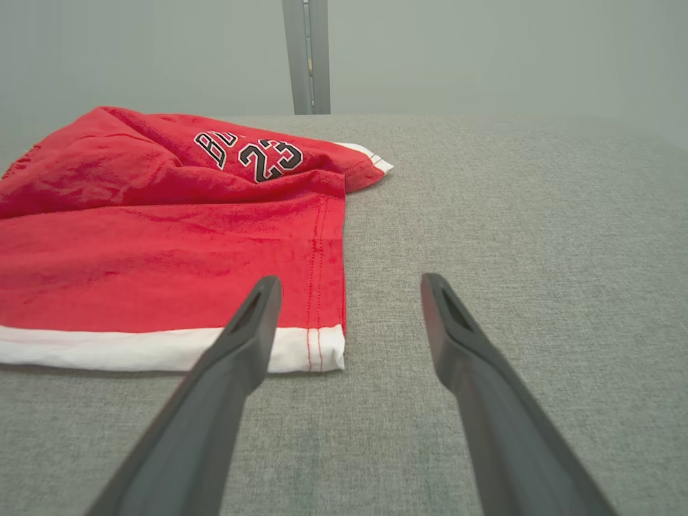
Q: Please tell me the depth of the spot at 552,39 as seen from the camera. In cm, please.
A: 63.2
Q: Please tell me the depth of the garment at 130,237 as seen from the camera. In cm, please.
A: 20.5
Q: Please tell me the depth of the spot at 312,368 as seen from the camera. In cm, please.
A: 16.5
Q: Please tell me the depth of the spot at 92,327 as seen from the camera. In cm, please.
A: 17.7
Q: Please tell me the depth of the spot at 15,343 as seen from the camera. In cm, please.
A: 16.9
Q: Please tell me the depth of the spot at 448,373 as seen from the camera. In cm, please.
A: 8.4
